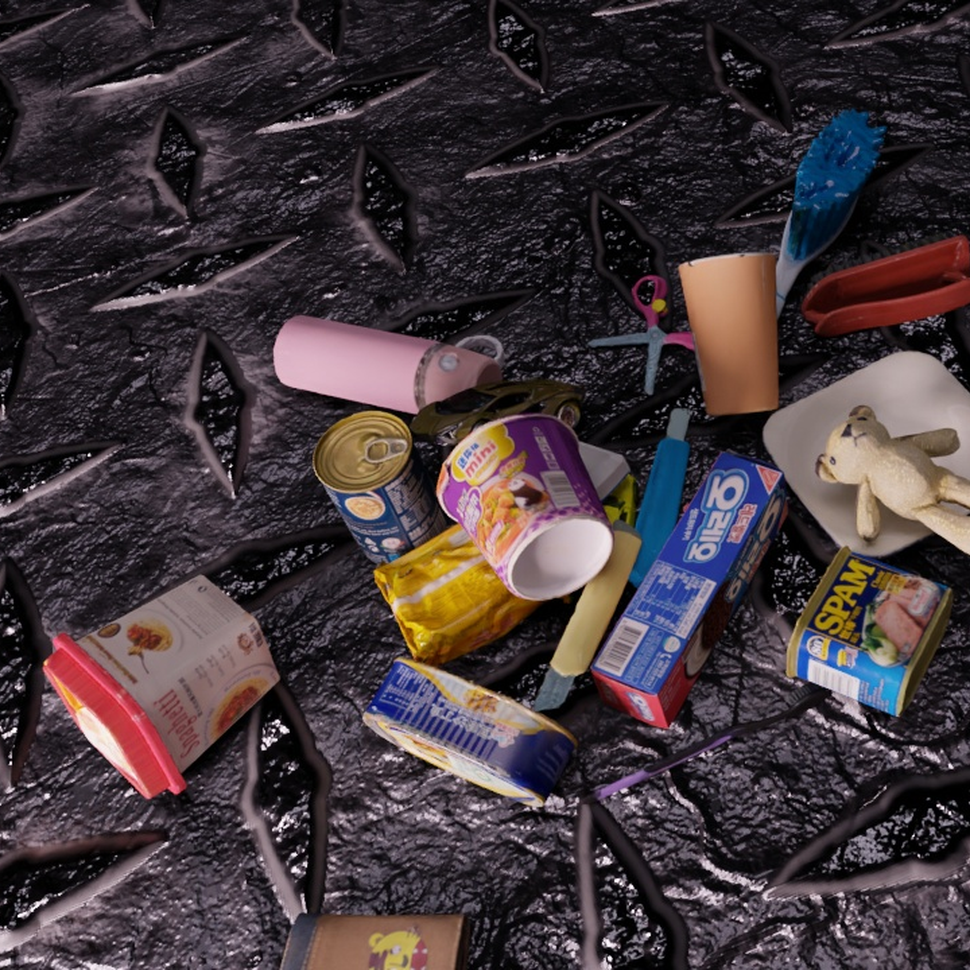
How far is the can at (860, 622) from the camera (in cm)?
85.0
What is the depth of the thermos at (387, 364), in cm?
107.6
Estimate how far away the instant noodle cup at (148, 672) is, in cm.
89.8
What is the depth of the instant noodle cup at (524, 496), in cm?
88.1
